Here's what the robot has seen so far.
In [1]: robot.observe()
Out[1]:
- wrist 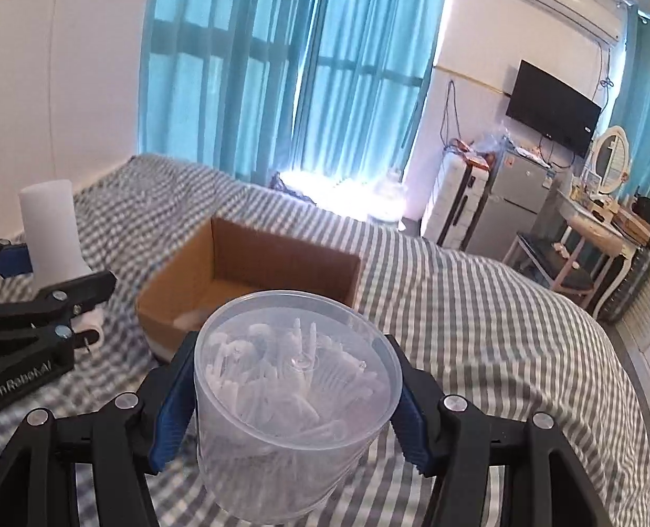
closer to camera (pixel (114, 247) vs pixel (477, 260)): pixel (114, 247)
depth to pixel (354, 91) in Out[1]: 2150 mm
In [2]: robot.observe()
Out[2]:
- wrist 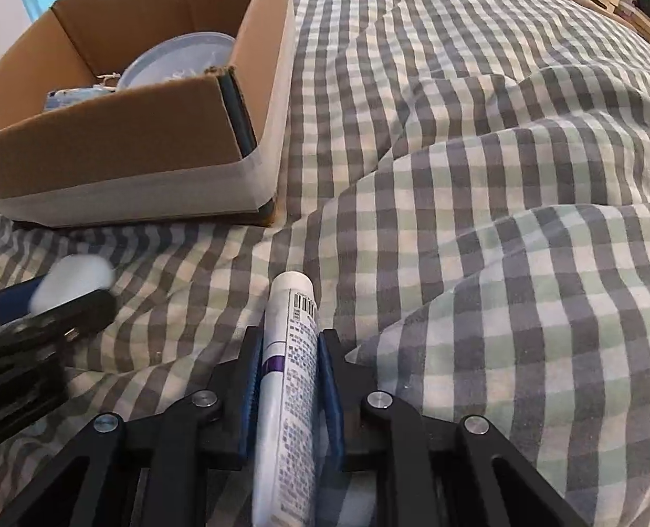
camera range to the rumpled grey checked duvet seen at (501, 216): 134 mm
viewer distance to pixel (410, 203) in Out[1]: 2396 mm
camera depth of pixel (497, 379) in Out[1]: 333 mm
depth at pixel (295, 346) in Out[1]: 92 mm
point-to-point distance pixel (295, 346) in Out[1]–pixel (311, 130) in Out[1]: 2508 mm
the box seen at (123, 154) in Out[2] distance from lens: 105 mm
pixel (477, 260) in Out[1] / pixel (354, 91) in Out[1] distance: 2005 mm
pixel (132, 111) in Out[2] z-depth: 86 mm
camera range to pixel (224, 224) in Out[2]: 172 mm
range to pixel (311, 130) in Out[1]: 2367 mm
